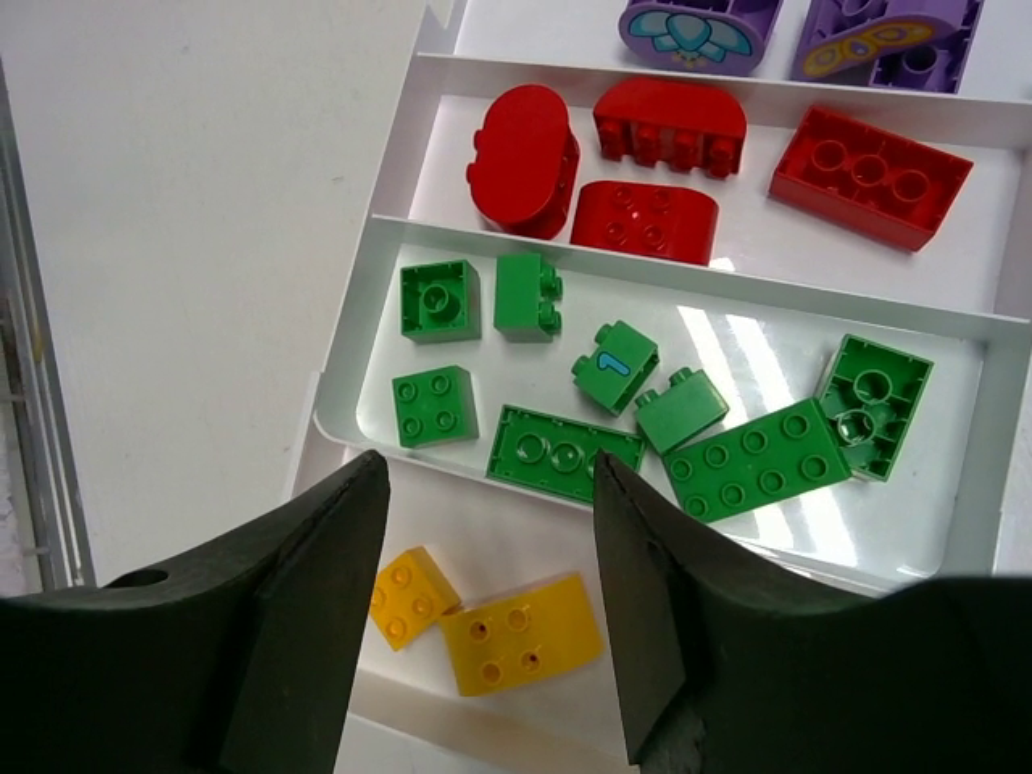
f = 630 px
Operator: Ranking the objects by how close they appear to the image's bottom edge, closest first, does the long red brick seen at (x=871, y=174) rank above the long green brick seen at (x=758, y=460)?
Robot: no
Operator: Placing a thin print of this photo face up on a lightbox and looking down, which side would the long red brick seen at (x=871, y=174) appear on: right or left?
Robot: right
